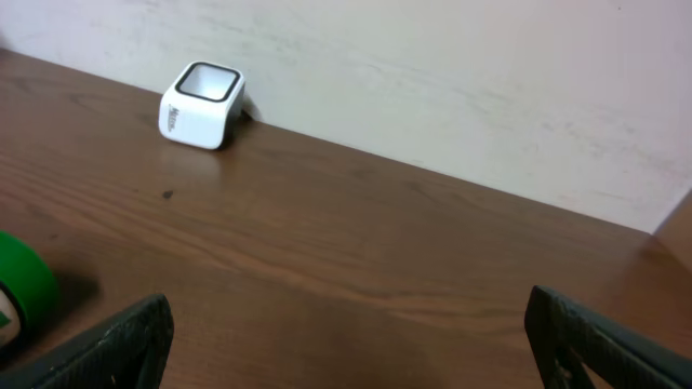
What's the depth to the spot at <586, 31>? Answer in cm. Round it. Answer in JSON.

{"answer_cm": 51}

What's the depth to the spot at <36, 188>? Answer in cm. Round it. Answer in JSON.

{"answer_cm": 34}

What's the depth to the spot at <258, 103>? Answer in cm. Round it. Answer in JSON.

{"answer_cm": 60}

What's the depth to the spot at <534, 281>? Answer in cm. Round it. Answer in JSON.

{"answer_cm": 42}

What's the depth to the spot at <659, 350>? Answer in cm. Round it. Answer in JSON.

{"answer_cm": 6}

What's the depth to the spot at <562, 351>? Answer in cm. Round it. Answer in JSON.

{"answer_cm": 8}

